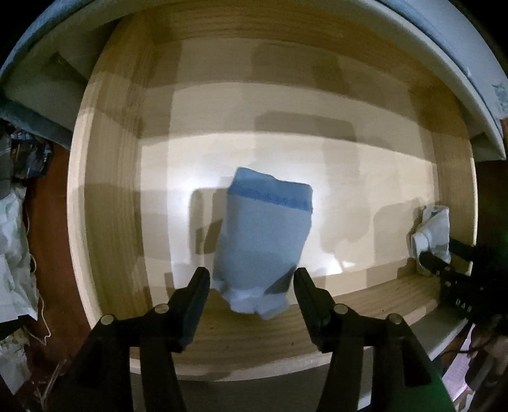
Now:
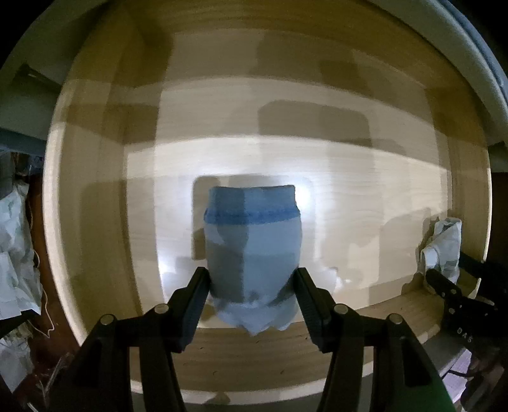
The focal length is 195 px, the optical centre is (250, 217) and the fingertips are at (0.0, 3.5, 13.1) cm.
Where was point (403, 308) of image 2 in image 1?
[399, 288]
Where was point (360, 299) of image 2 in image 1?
[359, 281]
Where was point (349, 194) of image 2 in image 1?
[343, 186]
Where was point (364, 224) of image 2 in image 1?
[358, 213]
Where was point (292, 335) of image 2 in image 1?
[295, 313]
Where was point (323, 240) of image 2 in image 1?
[320, 228]
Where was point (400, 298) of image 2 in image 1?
[396, 281]
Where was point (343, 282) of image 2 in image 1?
[341, 265]
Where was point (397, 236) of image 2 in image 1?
[389, 223]
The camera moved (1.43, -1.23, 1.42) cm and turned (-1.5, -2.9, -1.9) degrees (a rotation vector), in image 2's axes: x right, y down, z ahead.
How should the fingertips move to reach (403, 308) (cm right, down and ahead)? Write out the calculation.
In image 1: (399, 288)
Lens distortion: too large to triangulate
Depth by eye ~ 14.3 cm
Right of the camera ~ 16.3 cm
Down from the camera ~ 9.7 cm
Offset = (right, down, depth) - fingertips = (16.3, 9.7, 14.3) - (0.0, 3.5, 13.1) = (16.3, 6.2, 1.2) cm
Is that point where the fingertips would close? no
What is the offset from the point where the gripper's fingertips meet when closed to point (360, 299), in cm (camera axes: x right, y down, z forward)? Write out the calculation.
In image 1: (359, 281)
Lens distortion: too large to triangulate
Depth by eye ~ 16.1 cm
Right of the camera ~ 11.1 cm
Down from the camera ~ 8.3 cm
Offset = (right, down, depth) - fingertips = (11.1, 8.3, 16.1) - (0.0, 3.5, 13.1) = (11.1, 4.8, 3.0) cm
Is that point where the fingertips would close? no
